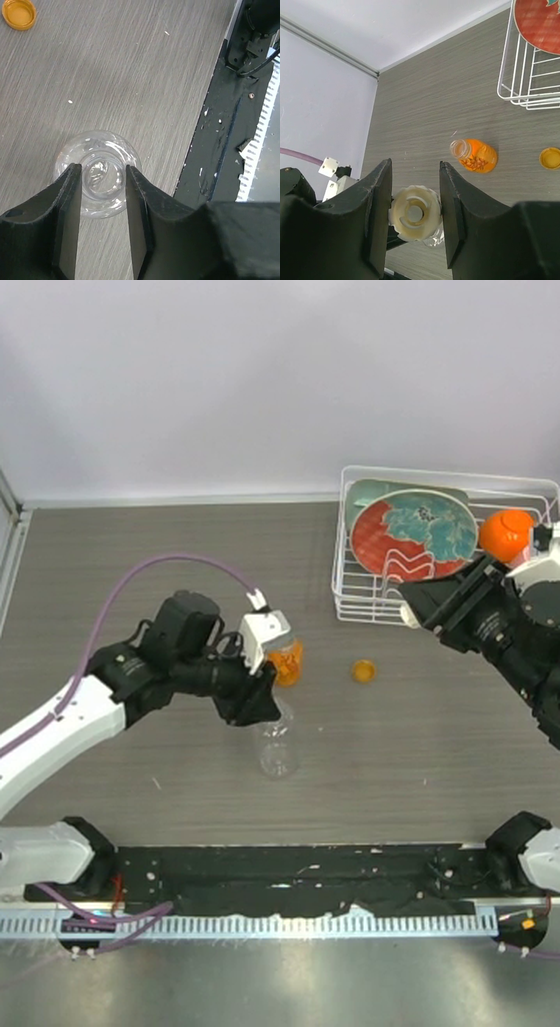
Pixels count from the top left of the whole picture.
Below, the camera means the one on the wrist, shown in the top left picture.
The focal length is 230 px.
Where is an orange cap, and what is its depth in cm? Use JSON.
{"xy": [18, 13], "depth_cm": 29.5}
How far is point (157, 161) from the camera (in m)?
0.335
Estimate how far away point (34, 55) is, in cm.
30.1
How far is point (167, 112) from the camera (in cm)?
34.3
